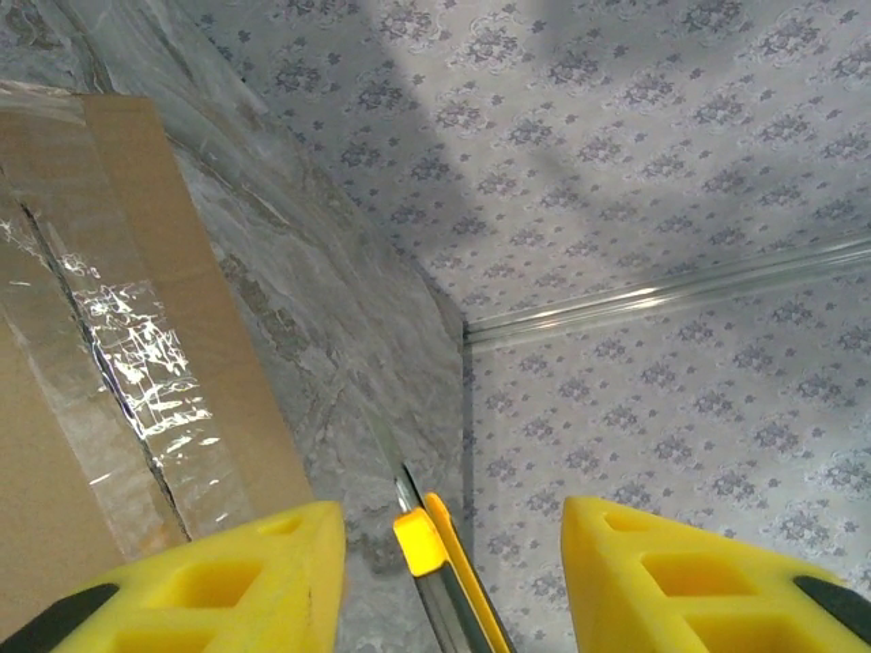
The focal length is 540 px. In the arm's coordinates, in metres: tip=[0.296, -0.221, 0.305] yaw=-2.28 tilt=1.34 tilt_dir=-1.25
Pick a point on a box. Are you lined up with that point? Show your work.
Box: pixel (146, 441)
Spot straight below the gripper: (16, 563)
Error right in the picture: about 0.024 m
Error up in the picture: about 0.040 m
Picture right, in the arm's axes = (cos(yaw), sin(yaw)) = (cos(-2.28), sin(-2.28)) = (-0.651, -0.759)
Picture up, in the arm's axes = (-sin(yaw), cos(yaw)) = (0.759, -0.651)
Move = error right * picture right + error up * picture up = 0.024 * (-0.651, -0.759) + 0.040 * (0.759, -0.651) = (0.015, -0.044) m
New position = tip + move = (0.296, -0.221) + (0.015, -0.044) = (0.311, -0.265) m
Distance to move = sqrt(0.015^2 + (-0.044)^2) = 0.046 m
Lined up (within 0.02 m)? 0.046 >= 0.02, so no
